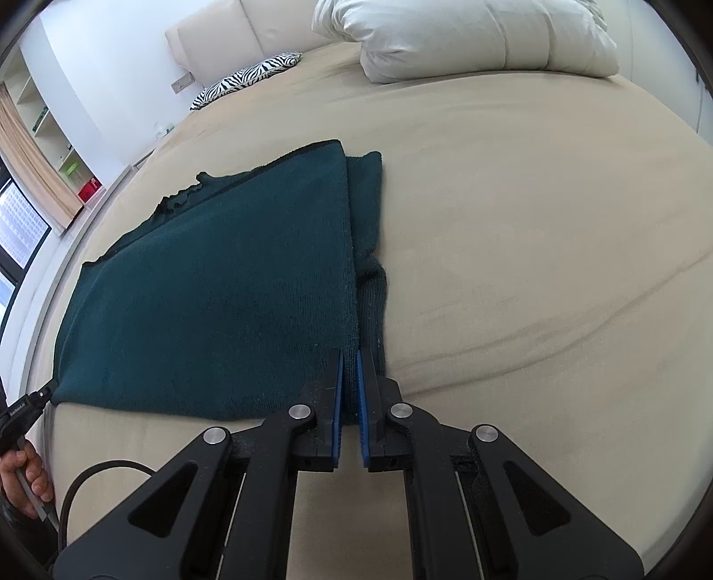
what depth is point (303, 223) at
Options: 7.2 in | 3.9 in
7.2 in
Need depth of point (503, 131) from the camera.
Options: 14.4 in | 8.0 in | 4.5 in
8.0 in
Point (559, 126) is how far from point (303, 223)?
Options: 7.3 in | 10.7 in
10.7 in
What's the z-distance of point (152, 326) from the camera?
Options: 6.8 in | 11.5 in
6.8 in
Am I right that point (234, 442) is closer to the camera than point (488, 192), or not?
Options: No | Yes
Yes
Please compute the straight-line distance between point (152, 326) and point (234, 442).
Options: 1.6 in | 2.6 in | 4.1 in | 6.4 in
6.4 in
Point (228, 68): more than 30 in from the lens or not?
Options: Yes | No
Yes
i need the depth for point (559, 126)
Options: 7.2 in | 10.0 in
7.2 in
